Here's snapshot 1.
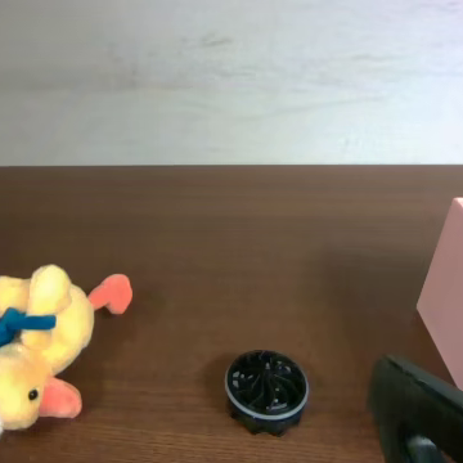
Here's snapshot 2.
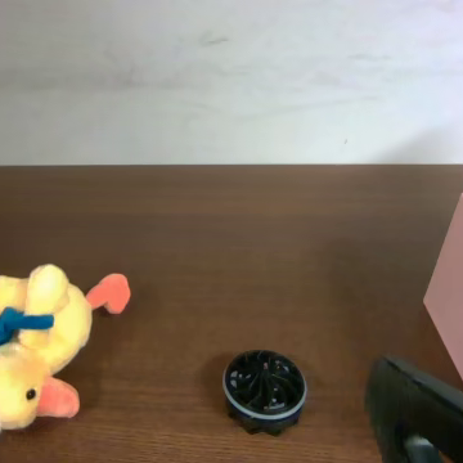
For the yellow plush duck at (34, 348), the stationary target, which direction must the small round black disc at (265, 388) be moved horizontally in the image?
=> left
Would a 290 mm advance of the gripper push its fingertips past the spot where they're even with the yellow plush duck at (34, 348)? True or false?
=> true
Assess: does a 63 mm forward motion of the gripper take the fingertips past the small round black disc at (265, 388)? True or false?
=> false
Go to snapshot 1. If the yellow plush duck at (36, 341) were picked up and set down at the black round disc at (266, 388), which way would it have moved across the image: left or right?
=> right
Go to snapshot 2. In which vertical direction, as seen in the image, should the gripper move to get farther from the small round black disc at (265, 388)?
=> up
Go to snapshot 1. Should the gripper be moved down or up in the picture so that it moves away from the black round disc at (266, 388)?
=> up
